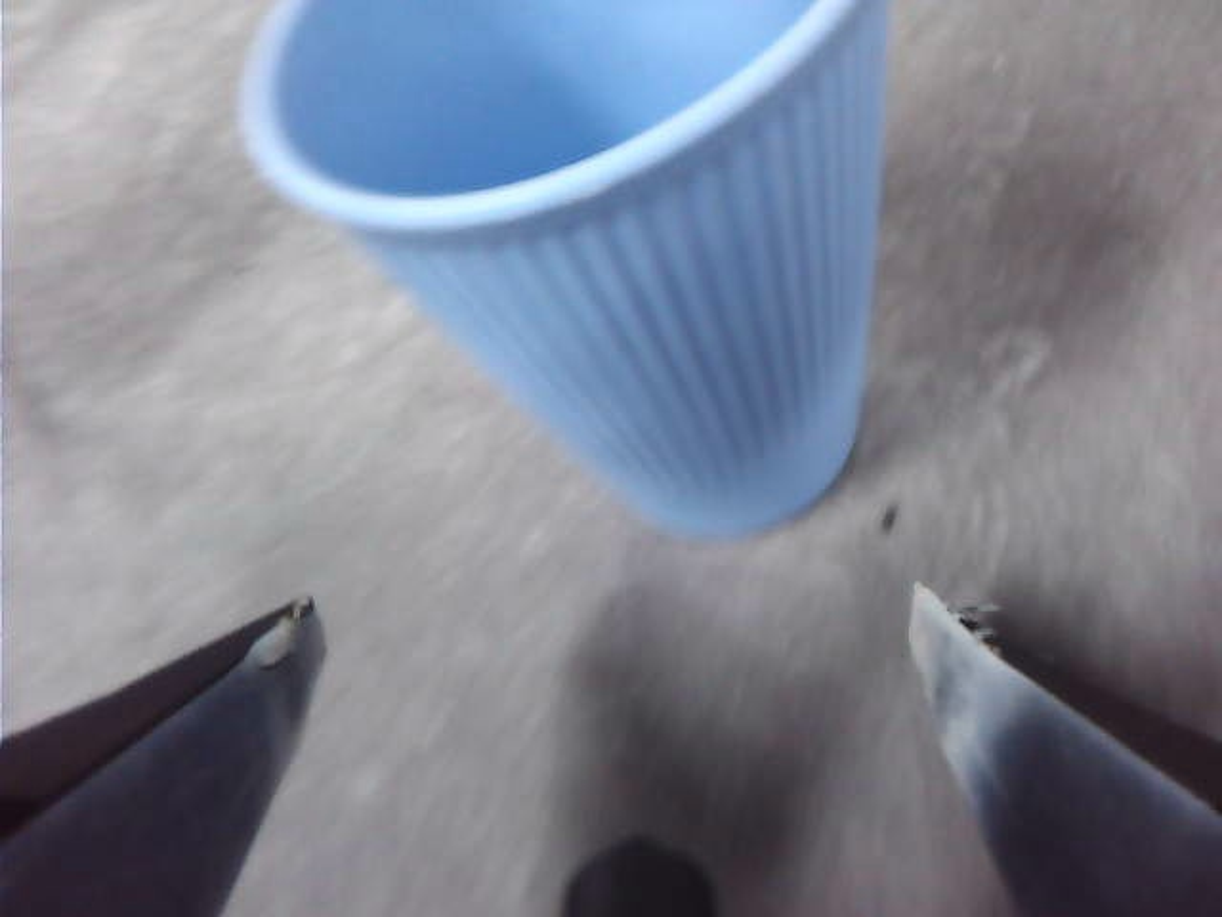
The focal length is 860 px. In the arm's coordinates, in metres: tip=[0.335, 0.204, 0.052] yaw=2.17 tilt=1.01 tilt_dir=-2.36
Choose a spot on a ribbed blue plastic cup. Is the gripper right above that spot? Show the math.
Ribbed blue plastic cup: pixel (621, 191)
Where the gripper would land: (678, 703)
Gap right in the picture ~ 0.018 m (as if seen from straight overhead; perspective puts the point's pixel left of the landing spot)
Gap up in the picture ~ 0.014 m
Picture right, in the arm's axes = (cos(yaw), sin(yaw)) = (cos(2.17), sin(2.17)) = (-0.564, 0.826)
Picture up, in the arm's axes = (-sin(yaw), cos(yaw)) = (-0.826, -0.564)
Move = gap right * picture right + gap up * picture up = 0.018 * (-0.564, 0.826) + 0.014 * (-0.826, -0.564) = (-0.022, 0.007) m
Target = tip + move = (0.335, 0.204) + (-0.022, 0.007) = (0.313, 0.211) m
Length of the move = sqrt((-0.022)**2 + 0.007**2) = 0.023 m
Lined up (within 0.02 m)? 0.023 >= 0.02, so no
